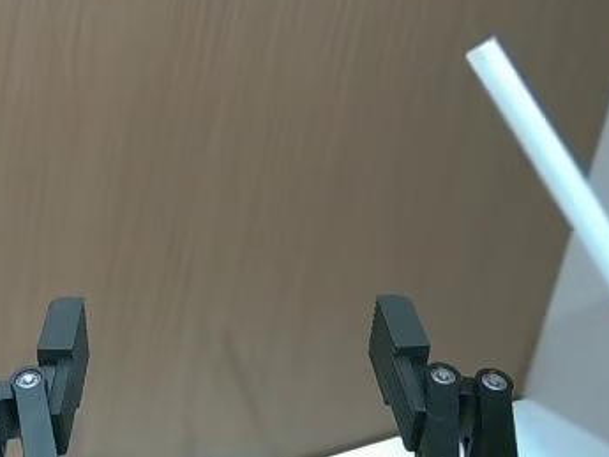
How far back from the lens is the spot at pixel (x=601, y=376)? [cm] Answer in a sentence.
The distance between the lens and the spot at pixel (x=601, y=376) is 85.7cm.
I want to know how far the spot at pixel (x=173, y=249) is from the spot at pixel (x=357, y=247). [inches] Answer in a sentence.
Taking depth into account, the spot at pixel (x=173, y=249) and the spot at pixel (x=357, y=247) are 7.6in apart.
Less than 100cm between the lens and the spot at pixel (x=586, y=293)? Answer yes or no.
Yes.
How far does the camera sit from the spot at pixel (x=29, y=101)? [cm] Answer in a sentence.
The estimated depth of the spot at pixel (x=29, y=101) from the camera is 37.2cm.
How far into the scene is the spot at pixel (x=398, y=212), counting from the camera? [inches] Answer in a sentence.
From the lens, the spot at pixel (x=398, y=212) is about 25.1in away.
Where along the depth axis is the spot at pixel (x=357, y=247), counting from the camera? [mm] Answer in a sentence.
Relative to the camera, the spot at pixel (x=357, y=247) sits at a depth of 617mm.
